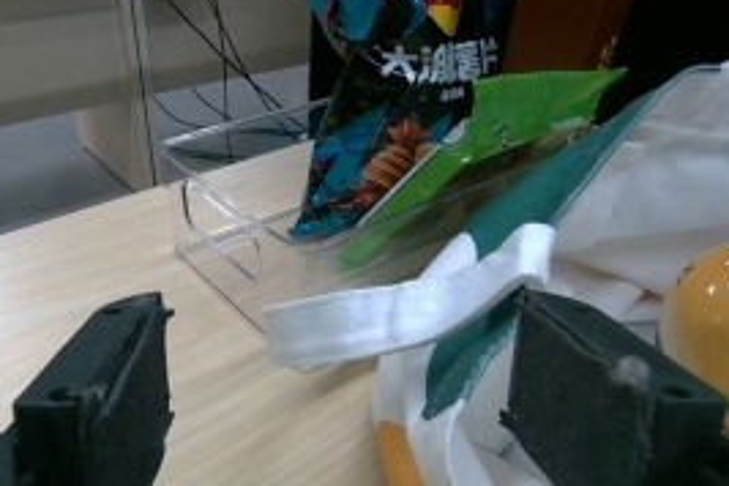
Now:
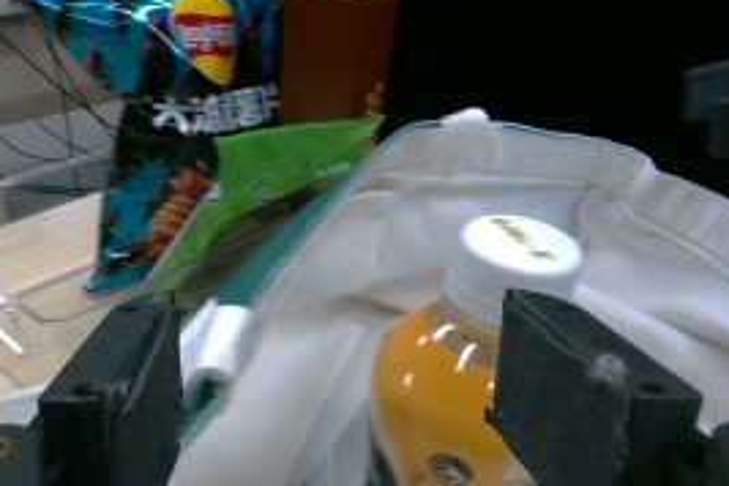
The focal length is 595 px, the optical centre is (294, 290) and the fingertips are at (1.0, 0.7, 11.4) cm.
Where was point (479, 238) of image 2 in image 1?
out of view
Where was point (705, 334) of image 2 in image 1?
out of view
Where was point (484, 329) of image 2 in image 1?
out of view
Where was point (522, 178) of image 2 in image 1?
out of view
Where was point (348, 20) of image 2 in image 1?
out of view
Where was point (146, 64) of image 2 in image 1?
[380, 12]
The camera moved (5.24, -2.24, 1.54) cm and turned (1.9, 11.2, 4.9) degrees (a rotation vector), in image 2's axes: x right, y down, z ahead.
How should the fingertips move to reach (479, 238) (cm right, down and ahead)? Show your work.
In image 1: out of view, so can't triangulate
Estimated depth ~ 14.7 cm
Right of the camera = (x - centre x) * depth / focal length = (479 - 294) * 14.7 / 595 = 4.6 cm
Down from the camera = (y - centre y) * depth / focal length = (238 - 290) * 14.7 / 595 = -1.3 cm
From the fingertips = (right, down, depth) - fingertips = (4.6, -1.3, 14.7) - (1.0, 0.7, 11.4) = (3.6, -2.0, 3.3) cm
Between the fingers? no
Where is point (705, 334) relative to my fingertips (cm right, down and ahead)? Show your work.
In image 1: out of view, so can't triangulate
Estimated depth ~ 28.1 cm
Right of the camera ~ 19.6 cm
Down from the camera ~ 2.1 cm
From the fingertips = (right, down, depth) - fingertips = (19.6, 2.1, 28.1) - (1.0, 0.7, 11.4) = (18.6, 1.4, 16.7) cm
Between the fingers? no
